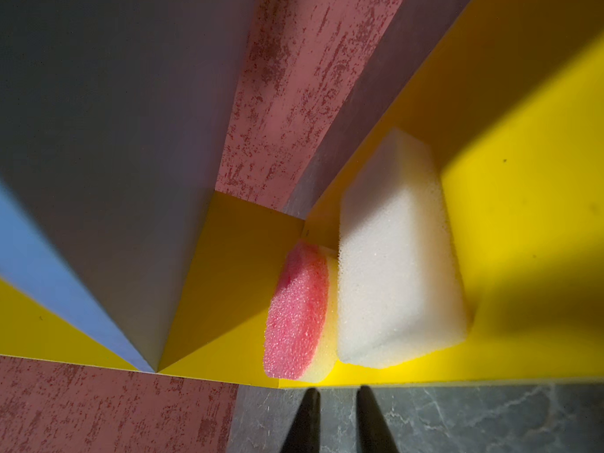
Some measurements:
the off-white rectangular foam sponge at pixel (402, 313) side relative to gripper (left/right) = right
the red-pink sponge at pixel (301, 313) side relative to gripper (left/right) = left
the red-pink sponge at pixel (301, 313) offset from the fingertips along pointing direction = 9.7 cm
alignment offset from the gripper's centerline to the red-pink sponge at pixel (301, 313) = 1.8 cm left; 4.9 cm down
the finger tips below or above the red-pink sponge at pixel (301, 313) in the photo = below
